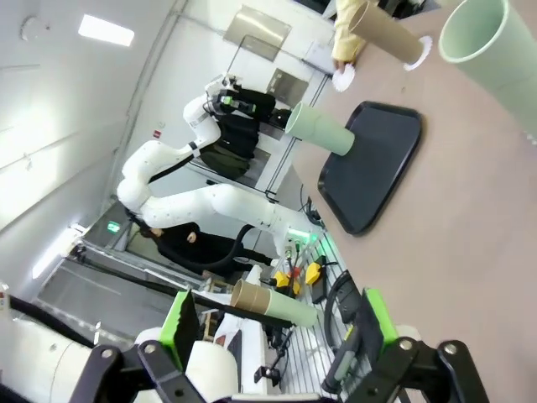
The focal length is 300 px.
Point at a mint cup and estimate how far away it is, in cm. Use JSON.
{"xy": [308, 125], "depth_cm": 68.0}
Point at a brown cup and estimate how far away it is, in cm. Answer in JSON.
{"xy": [372, 23], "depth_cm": 49.9}
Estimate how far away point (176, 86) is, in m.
4.019
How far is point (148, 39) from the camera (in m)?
3.310
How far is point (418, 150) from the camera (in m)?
0.460
